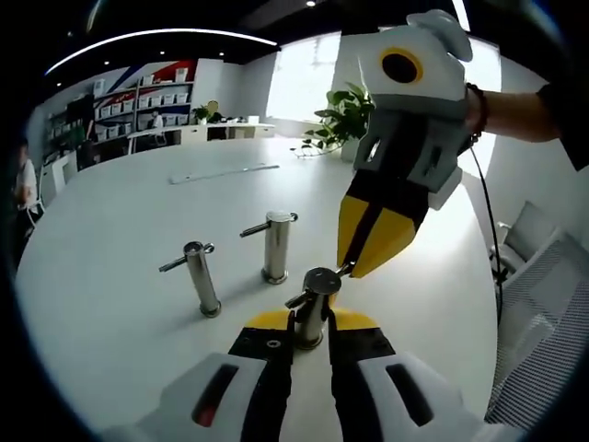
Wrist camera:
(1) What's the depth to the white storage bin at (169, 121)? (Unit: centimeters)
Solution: 333.4
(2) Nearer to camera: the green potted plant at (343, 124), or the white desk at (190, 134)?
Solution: green potted plant
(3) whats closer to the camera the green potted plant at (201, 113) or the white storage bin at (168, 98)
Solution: green potted plant
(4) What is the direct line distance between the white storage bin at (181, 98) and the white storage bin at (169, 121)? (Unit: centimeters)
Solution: 65.3
